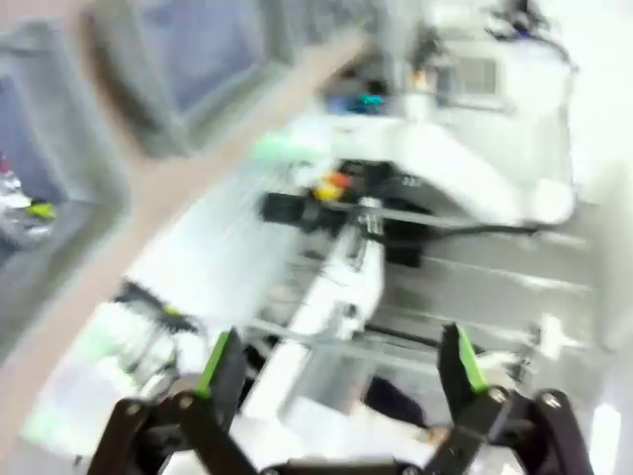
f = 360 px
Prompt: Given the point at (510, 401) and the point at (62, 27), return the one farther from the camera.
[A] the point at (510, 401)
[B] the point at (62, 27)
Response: [B]

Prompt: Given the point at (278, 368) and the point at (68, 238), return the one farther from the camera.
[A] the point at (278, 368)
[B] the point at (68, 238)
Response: [A]

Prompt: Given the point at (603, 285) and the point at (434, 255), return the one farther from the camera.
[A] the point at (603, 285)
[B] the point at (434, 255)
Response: [B]

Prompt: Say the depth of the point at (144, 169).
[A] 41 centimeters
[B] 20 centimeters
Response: [A]

